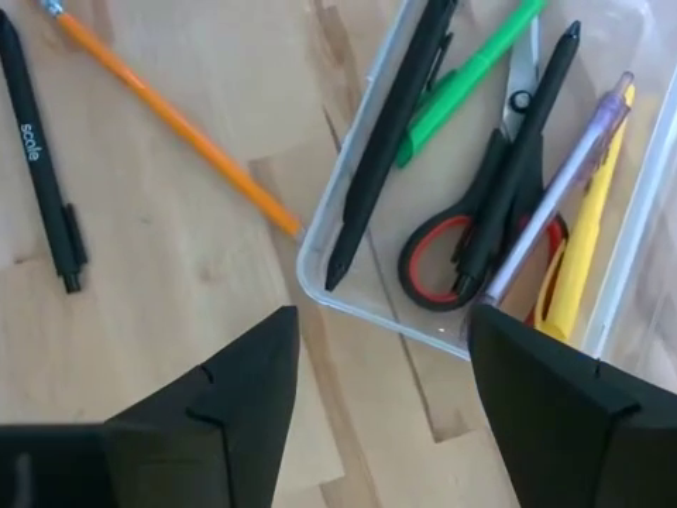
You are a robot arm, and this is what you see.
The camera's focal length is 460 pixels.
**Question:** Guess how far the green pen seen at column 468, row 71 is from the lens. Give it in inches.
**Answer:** 8.6 inches

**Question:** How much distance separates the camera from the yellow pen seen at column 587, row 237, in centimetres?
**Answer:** 20.1 centimetres

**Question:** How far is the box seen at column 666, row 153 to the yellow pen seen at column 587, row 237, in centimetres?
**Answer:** 7.5 centimetres

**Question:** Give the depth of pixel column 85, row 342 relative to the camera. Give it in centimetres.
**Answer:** 22.1 centimetres

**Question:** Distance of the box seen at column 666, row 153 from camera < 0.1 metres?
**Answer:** no

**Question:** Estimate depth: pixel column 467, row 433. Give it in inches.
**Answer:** 8.5 inches

